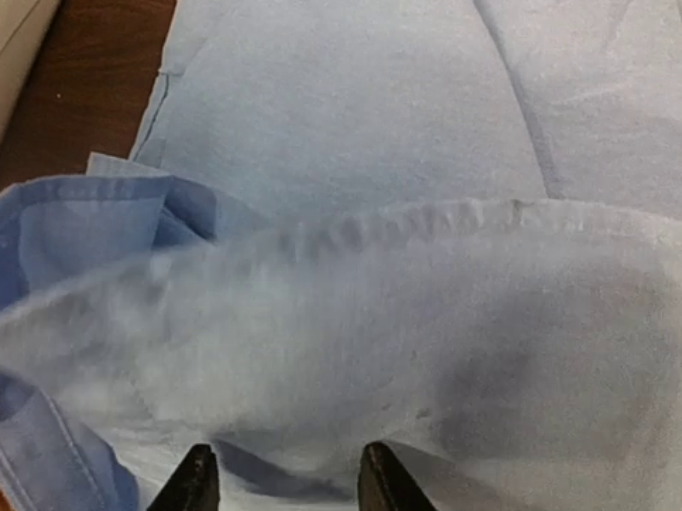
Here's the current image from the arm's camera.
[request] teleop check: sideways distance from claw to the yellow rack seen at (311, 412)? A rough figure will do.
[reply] This photo doesn't show any yellow rack.
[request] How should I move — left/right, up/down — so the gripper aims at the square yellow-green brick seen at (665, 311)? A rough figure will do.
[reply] I can't answer that: there isn't a square yellow-green brick in the photo.
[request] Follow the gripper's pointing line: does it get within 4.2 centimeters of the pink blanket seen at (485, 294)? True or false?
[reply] I don't see the pink blanket anywhere in the frame.
